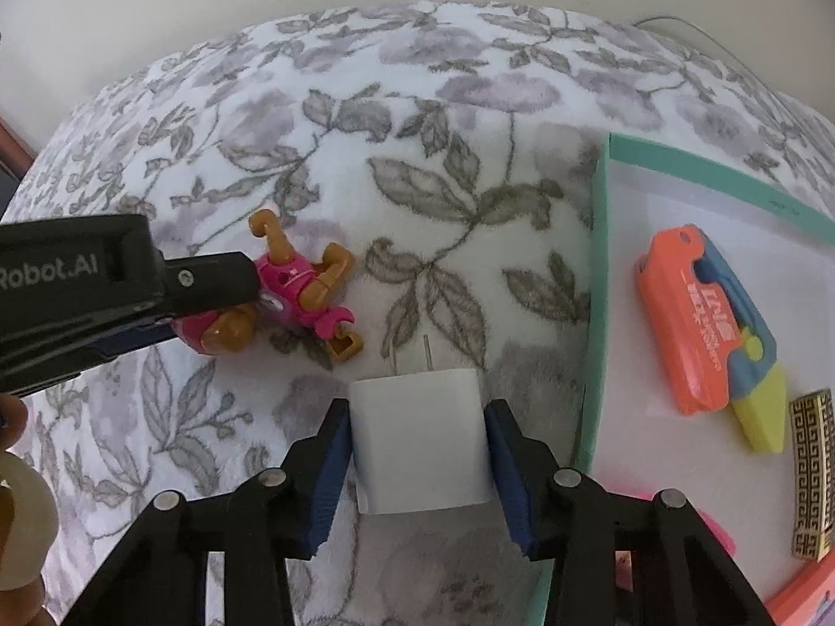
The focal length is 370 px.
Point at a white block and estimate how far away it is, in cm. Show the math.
Position in the image: (420, 444)
Edges: (353, 449), (486, 433)
Apparent span = √((486 - 353)² + (449 - 433)²) = 134 px
Physical span ≈ 4.1 cm
Distance = focal length × physical span / apparent span = 370 × 4.1 / 134 = 11.3 cm
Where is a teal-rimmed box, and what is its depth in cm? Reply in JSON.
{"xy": [622, 148], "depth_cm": 13.1}
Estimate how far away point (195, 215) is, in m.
0.188
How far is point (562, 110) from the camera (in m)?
0.173
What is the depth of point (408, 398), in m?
0.108
